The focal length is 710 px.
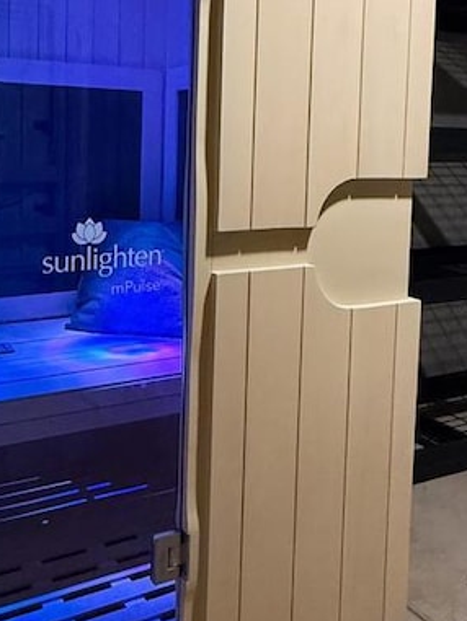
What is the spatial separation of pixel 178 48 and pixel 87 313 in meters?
0.69

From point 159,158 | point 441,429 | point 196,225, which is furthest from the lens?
point 441,429

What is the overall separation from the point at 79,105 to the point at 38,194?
10.3 inches

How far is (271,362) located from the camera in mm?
1295

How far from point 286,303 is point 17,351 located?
2.47ft

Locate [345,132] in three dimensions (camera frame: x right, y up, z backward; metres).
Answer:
(0.21, 0.33, -1.29)

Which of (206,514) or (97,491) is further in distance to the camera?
(97,491)

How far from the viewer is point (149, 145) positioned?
168 centimetres

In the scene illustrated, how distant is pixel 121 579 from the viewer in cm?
172

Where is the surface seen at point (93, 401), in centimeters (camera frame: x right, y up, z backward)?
(-32, -20, -165)

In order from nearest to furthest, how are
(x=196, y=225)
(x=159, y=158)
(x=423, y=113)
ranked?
(x=196, y=225)
(x=423, y=113)
(x=159, y=158)

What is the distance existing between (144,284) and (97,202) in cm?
23

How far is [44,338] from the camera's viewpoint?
1741 millimetres

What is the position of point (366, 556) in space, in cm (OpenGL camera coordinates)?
(26, -47, -152)

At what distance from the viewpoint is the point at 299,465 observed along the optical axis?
1.38m

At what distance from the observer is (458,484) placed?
8.33ft

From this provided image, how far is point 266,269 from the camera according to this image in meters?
1.26

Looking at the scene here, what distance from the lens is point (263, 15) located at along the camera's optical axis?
1.13 m

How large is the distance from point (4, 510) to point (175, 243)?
764mm

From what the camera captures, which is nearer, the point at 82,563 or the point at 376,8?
the point at 376,8

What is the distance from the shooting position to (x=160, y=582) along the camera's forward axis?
131cm

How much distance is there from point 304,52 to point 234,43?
0.15m

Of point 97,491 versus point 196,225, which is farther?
point 97,491
